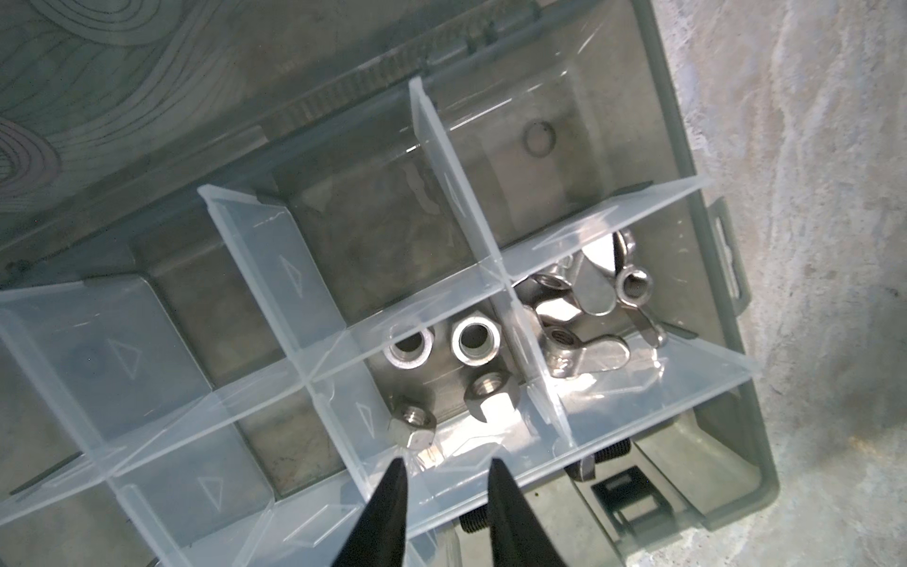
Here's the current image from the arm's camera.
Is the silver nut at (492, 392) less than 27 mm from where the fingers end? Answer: no
